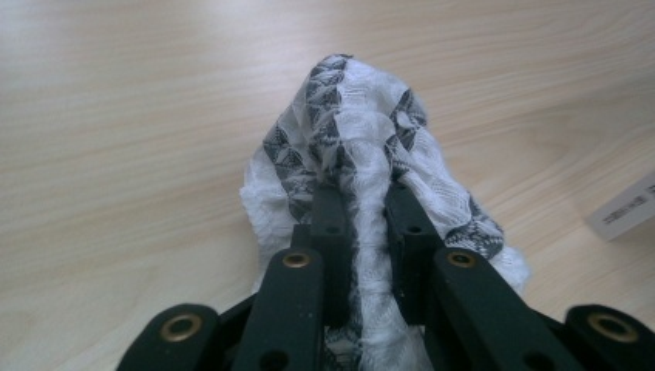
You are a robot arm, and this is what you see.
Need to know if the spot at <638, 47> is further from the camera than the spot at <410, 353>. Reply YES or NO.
YES

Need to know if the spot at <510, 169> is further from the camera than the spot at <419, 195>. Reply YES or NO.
YES

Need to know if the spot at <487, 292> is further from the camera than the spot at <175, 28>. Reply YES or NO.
NO

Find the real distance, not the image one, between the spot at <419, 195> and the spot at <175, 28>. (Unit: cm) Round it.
23cm

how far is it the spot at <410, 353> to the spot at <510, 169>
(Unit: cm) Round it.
16cm

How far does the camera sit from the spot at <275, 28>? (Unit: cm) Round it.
26cm

